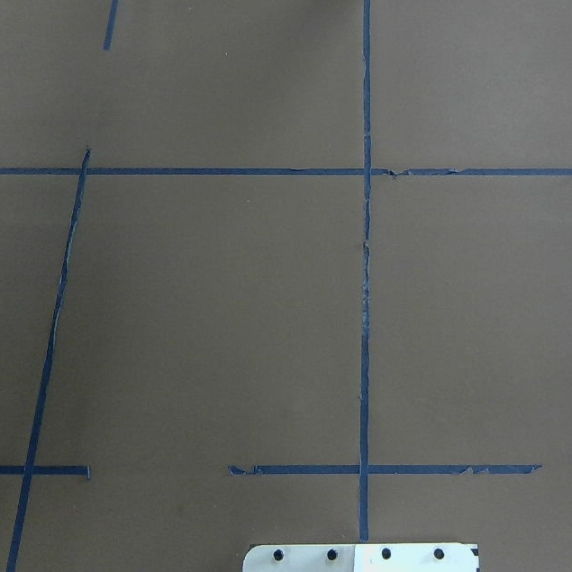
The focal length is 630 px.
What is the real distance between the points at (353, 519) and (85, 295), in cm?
44.7
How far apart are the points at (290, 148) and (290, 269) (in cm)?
18.4
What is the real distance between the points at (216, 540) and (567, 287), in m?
0.537
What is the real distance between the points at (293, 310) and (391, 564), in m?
0.324
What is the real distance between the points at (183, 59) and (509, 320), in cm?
62.5
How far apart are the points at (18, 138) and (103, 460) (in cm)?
48.1
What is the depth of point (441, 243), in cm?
86.2
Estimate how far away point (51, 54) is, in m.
0.972
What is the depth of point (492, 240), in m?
0.862
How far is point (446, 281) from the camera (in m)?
0.842
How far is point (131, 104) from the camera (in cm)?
93.3
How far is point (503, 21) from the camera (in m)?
0.991
